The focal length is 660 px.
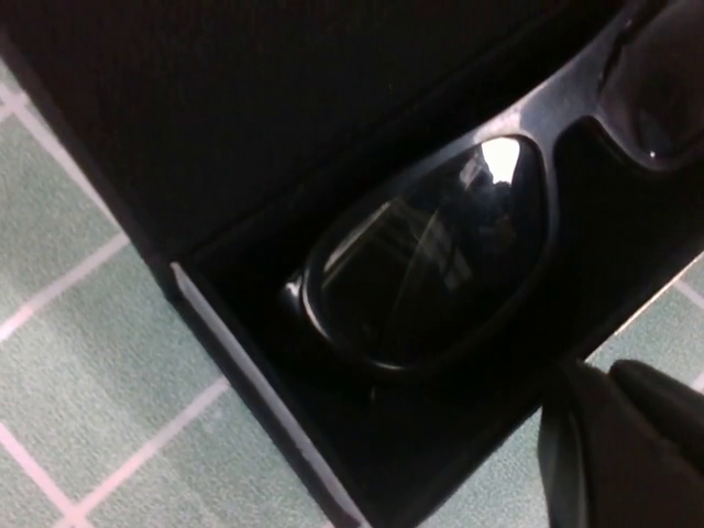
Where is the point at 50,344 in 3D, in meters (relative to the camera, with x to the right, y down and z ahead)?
(-0.063, 0.015, 0.141)

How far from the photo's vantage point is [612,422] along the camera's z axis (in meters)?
0.078

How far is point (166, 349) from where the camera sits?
0.472ft

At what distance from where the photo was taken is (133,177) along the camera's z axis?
108 mm

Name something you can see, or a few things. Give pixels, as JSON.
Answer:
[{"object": "glasses", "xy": [440, 253]}]

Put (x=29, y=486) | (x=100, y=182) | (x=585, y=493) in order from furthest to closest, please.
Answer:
(x=29, y=486), (x=100, y=182), (x=585, y=493)

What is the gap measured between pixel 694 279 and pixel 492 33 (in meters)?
0.086

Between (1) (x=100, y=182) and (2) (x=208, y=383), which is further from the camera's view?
(2) (x=208, y=383)

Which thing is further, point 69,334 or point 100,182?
point 69,334

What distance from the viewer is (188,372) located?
14.3 centimetres

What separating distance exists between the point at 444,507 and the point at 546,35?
0.100m

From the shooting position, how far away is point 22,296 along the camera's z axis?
0.467 feet

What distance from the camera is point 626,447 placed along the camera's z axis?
0.068m

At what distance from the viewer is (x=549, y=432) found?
0.109 metres

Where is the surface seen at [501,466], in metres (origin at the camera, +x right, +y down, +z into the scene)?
(0.034, 0.043, 0.150)

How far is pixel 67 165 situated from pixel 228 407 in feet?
0.213

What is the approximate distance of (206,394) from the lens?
143mm

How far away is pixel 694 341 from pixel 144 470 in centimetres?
13.0
